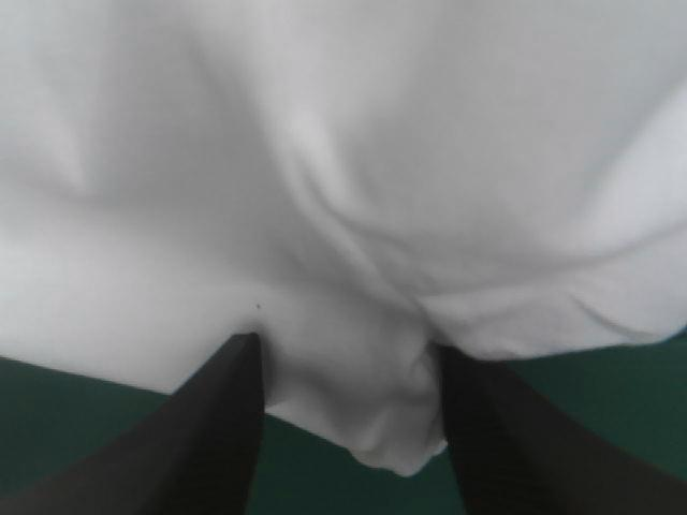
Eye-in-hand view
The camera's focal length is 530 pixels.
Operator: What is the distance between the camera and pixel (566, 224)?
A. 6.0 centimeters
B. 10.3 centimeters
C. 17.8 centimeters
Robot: B. 10.3 centimeters
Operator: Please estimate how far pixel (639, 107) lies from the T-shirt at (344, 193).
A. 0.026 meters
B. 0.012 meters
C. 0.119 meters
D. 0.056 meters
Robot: D. 0.056 meters
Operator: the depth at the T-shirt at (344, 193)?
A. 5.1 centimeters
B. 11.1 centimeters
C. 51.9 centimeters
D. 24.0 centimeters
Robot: B. 11.1 centimeters
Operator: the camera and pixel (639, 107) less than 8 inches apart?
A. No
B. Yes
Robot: B. Yes
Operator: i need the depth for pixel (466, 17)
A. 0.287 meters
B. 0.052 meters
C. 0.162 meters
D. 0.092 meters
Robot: D. 0.092 meters
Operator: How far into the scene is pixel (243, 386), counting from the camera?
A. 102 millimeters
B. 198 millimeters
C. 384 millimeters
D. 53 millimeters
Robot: A. 102 millimeters
